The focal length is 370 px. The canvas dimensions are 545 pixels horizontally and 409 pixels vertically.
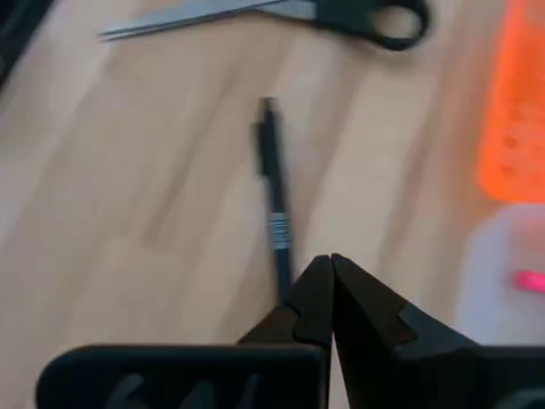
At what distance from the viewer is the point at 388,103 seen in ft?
0.657

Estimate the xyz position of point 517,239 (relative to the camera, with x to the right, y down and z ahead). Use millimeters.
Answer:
(125, 18, 179)

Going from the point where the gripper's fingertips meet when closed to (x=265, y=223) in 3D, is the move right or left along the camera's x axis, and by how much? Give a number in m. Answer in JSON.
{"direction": "left", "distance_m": 0.020}

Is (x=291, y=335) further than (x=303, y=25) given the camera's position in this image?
No

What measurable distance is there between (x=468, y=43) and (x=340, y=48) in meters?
0.077

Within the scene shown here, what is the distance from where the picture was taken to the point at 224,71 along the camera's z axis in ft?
0.672

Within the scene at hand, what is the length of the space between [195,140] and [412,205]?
118 millimetres

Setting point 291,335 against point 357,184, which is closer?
point 291,335

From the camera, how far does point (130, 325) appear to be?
174 millimetres

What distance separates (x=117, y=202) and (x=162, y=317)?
6.1 centimetres

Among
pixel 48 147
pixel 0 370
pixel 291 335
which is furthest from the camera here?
pixel 48 147

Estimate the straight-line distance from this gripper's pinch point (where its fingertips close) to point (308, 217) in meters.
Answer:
0.078

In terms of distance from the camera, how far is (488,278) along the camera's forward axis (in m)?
0.175

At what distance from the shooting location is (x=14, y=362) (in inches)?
6.73

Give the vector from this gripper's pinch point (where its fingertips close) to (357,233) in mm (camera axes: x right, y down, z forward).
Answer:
(26, -4, 75)

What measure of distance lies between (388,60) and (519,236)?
0.388 ft

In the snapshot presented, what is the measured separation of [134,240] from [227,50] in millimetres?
115

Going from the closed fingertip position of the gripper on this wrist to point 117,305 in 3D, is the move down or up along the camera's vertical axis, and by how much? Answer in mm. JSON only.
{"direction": "down", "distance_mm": 28}

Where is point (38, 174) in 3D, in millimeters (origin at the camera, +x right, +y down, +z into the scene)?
(-118, -15, 191)

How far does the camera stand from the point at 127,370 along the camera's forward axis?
0.036 metres

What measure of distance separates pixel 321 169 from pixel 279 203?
0.029m

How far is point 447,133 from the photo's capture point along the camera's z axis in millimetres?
196

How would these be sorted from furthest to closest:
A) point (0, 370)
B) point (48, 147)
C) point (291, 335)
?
point (48, 147) → point (0, 370) → point (291, 335)

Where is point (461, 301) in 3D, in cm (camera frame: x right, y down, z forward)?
(9.2, 4.7, 17.3)

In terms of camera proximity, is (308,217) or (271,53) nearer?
(308,217)

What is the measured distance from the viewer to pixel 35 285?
0.586 ft

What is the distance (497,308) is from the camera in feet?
0.563
